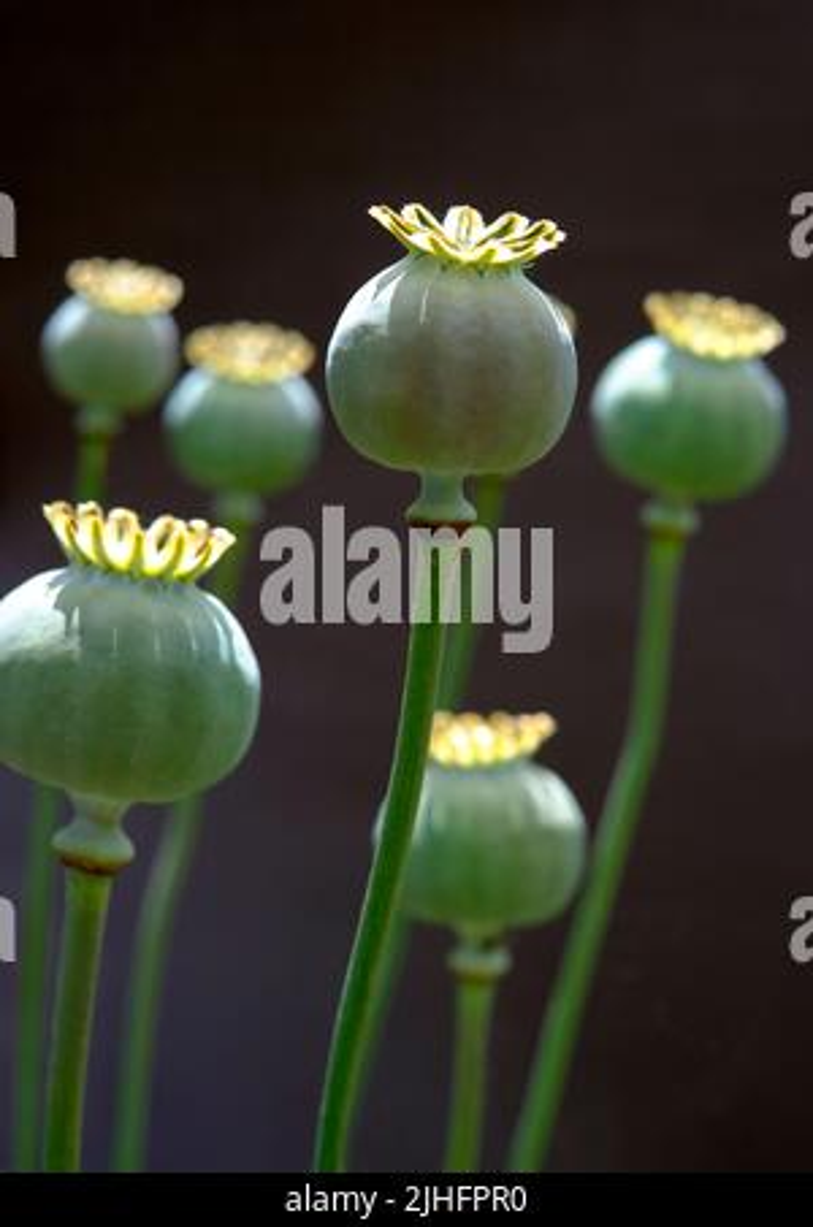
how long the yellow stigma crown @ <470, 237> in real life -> ~34 millimeters
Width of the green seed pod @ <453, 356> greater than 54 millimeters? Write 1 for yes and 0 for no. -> 0
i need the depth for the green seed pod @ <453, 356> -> ~566 millimeters
